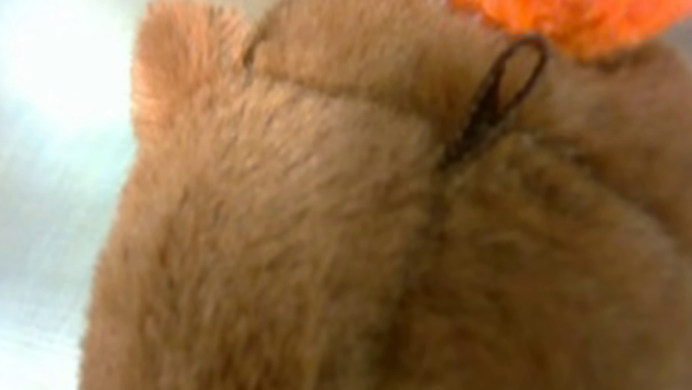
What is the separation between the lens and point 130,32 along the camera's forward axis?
23.0 centimetres

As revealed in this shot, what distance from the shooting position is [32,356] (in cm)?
22.7

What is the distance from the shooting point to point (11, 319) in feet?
0.739

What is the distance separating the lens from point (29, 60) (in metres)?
0.224

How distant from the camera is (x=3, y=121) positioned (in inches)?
8.77

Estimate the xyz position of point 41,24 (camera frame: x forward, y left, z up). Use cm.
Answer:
(22.4, 14.5, 8.1)

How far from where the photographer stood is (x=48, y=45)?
0.738 ft

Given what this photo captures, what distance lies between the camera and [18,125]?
8.81 inches

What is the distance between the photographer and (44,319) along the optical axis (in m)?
0.227

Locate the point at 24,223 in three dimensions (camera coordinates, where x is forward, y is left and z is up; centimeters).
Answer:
(22.5, 15.6, -1.4)

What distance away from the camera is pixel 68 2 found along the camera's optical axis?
0.226 meters

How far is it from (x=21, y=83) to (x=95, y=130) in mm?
40

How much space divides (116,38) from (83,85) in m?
0.027

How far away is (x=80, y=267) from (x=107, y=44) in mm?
108

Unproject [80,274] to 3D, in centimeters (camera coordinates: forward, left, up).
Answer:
(22.9, 13.0, -3.9)

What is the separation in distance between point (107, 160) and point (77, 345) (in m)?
0.093
